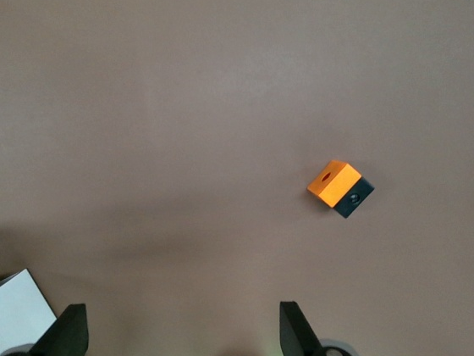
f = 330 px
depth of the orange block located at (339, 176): 21.3 in
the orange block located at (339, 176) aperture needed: 2.9 in
